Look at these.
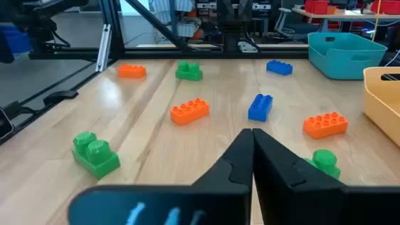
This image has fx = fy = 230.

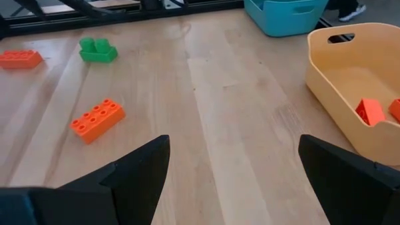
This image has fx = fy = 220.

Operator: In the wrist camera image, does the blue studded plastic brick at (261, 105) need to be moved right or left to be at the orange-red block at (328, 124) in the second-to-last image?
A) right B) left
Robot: A
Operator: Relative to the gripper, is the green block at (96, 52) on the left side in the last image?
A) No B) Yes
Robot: B
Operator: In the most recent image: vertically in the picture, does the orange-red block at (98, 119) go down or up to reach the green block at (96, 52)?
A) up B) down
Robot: A
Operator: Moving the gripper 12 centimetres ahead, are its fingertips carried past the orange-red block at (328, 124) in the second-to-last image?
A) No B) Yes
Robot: A
